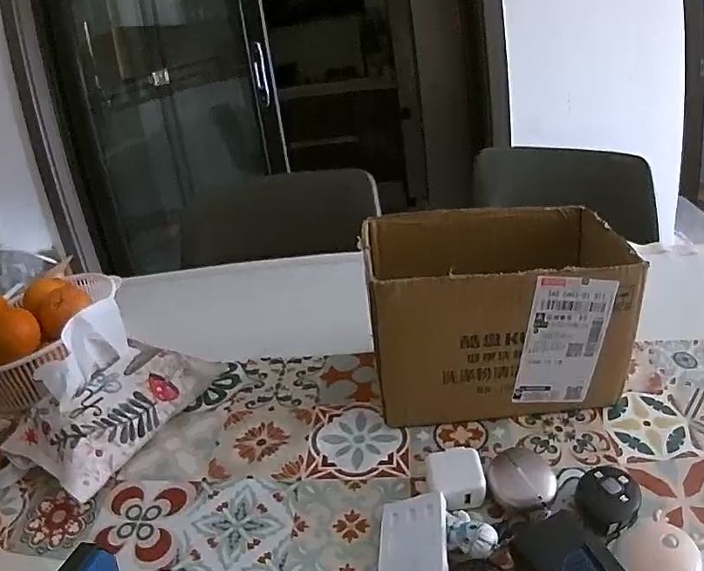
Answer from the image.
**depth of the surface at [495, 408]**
46cm from the camera.

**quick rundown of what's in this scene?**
A table with a patterned tile-style cover holds an open cardboard box, a floral tissue pack and a basket of orange fruit. A cluster of small items, some white, pink and black, sits at the front. Two dark chairs and a glass-panelled door are behind the table.

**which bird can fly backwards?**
Hummingbird

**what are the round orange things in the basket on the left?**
Orange fruit, likely oranges

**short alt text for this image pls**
Open cardboard box and small items on a patterned table

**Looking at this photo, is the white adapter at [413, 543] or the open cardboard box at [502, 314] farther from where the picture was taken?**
The open cardboard box is the farther one.

